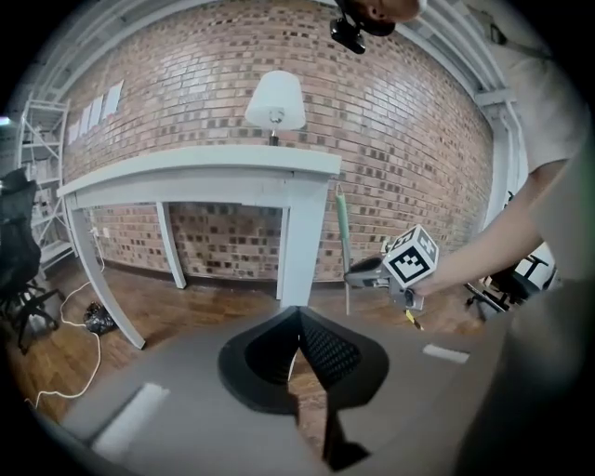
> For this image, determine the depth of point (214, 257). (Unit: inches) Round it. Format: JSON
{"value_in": 33}
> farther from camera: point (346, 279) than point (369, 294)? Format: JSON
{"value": false}
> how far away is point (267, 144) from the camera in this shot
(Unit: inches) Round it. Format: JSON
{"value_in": 26}
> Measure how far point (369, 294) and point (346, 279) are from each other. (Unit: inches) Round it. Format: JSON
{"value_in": 36}
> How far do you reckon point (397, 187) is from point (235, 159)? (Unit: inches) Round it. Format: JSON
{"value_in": 41}
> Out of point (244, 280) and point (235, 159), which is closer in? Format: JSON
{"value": "point (235, 159)"}
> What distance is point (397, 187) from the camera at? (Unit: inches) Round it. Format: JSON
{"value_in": 32}
